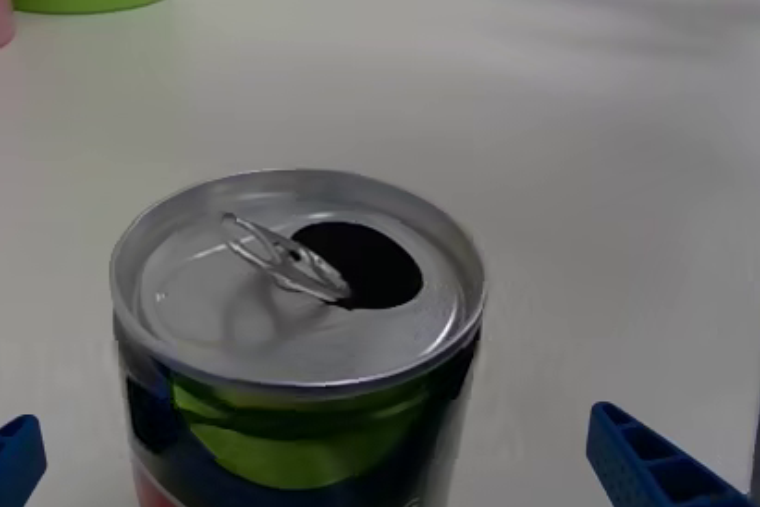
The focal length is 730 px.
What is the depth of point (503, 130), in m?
0.395
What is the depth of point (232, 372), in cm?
8.7
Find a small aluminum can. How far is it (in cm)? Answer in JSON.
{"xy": [298, 470], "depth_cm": 9.1}
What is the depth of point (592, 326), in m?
0.255
